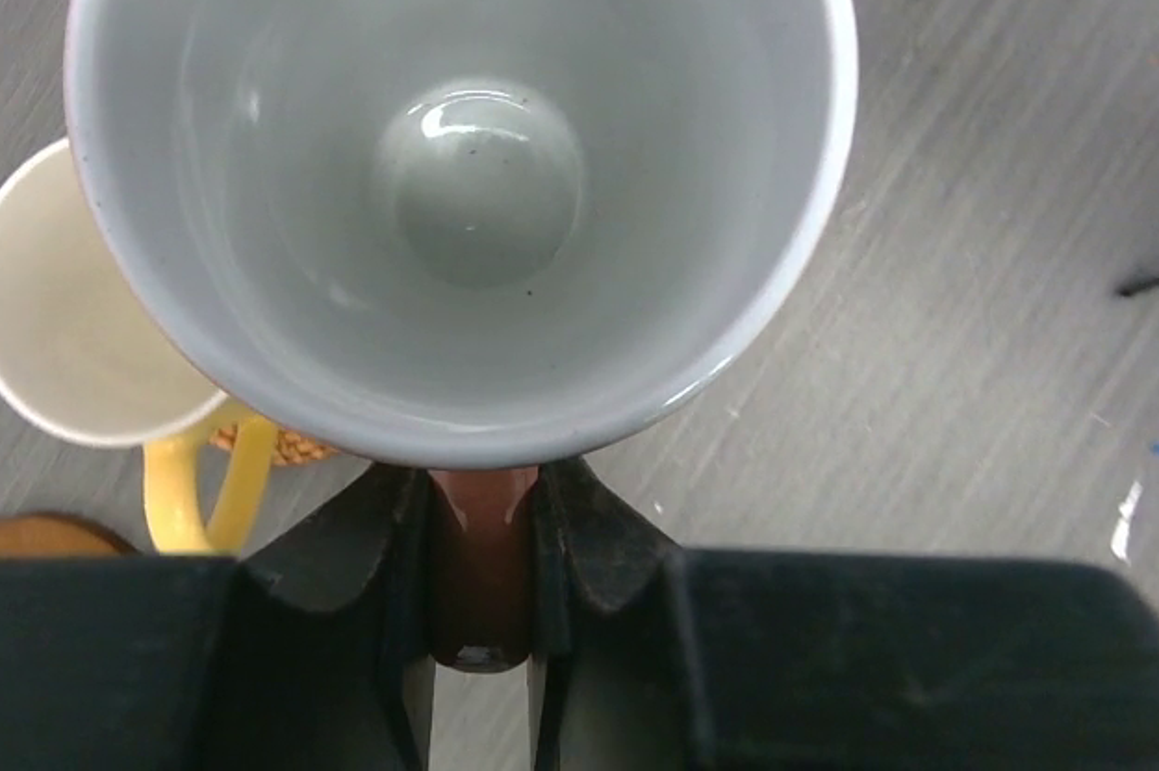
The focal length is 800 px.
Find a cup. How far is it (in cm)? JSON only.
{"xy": [462, 102], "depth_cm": 15.6}
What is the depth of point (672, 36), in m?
0.111
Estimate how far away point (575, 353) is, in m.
0.110
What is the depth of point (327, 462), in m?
0.305
